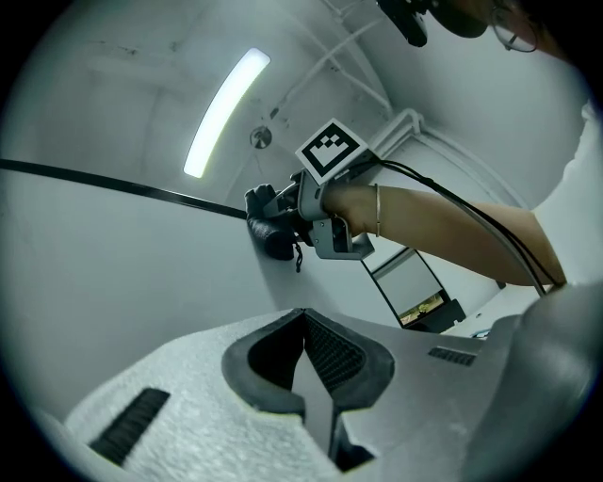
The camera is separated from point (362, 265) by 461mm.
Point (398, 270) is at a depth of 1605mm.
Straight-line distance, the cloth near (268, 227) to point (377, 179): 2111mm.
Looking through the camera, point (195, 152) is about 909mm away.
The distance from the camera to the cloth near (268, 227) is 213mm.
